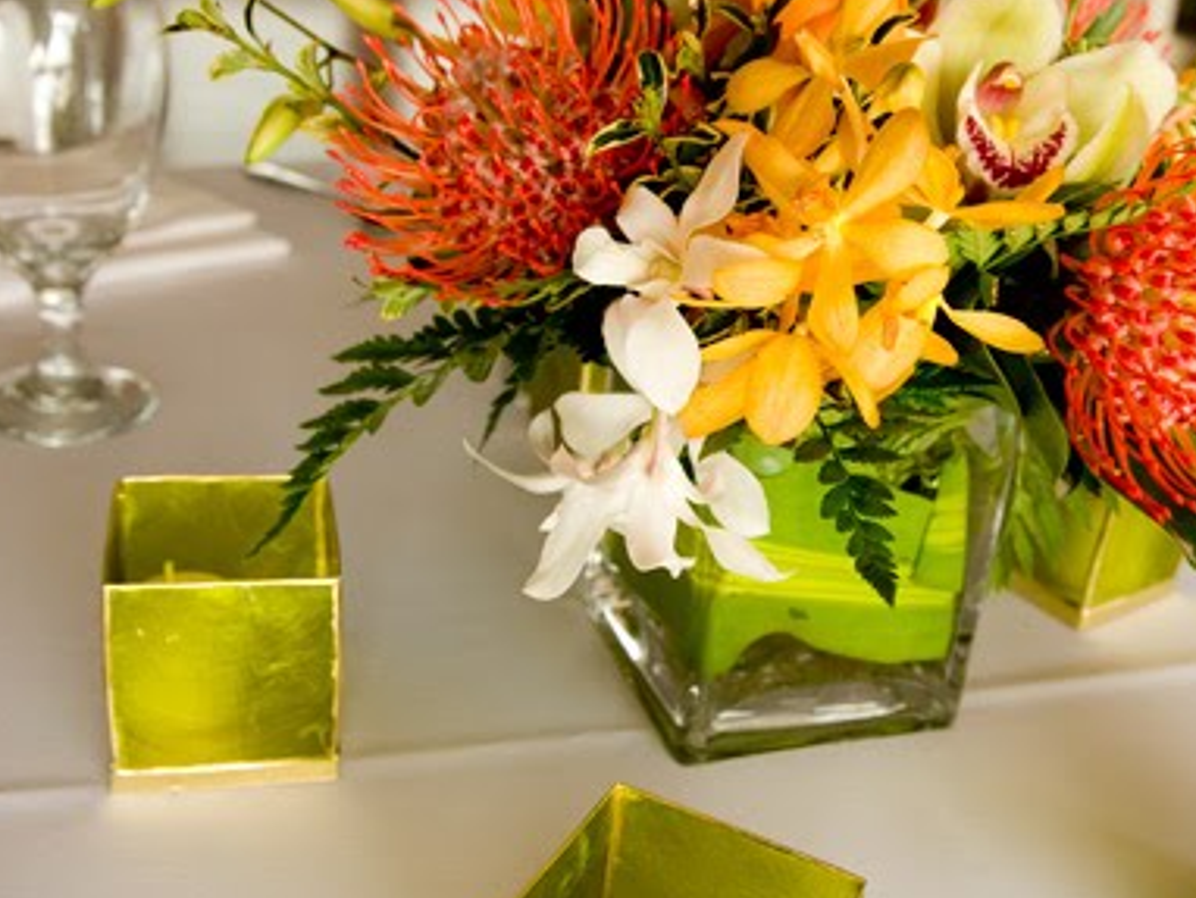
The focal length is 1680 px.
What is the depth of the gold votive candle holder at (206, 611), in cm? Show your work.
Edges: (220, 475), (220, 776)
True span ≈ 9.7 cm
Span in pixels = 776 − 475 = 301 px
Distance from the camera = focal length × true span / span in pixels = 1680 × 9.7 / 301 = 54.1 cm
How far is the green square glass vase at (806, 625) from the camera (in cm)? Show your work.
Edges: (584, 595), (1011, 488)
True span ≈ 15.8 cm
Span in pixels = √((1011 − 584)² + (595 − 488)²) = 440 px
Distance from the camera = focal length × true span / span in pixels = 1680 × 15.8 / 440 = 60.3 cm
